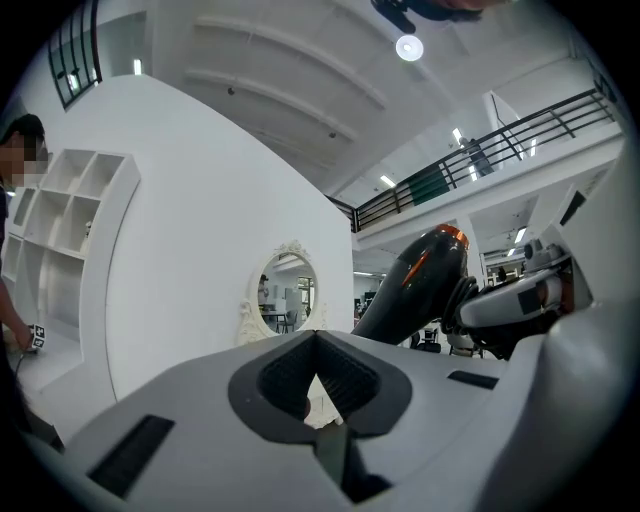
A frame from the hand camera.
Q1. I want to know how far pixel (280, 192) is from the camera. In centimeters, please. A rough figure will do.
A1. 119 cm

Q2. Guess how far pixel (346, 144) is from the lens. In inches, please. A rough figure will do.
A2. 164 in

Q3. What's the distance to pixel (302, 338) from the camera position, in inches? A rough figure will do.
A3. 4 in

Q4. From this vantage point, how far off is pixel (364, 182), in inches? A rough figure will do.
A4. 198 in

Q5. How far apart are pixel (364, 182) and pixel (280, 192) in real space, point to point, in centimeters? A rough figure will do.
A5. 482 cm

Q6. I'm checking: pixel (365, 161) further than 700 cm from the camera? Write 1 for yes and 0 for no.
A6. 0

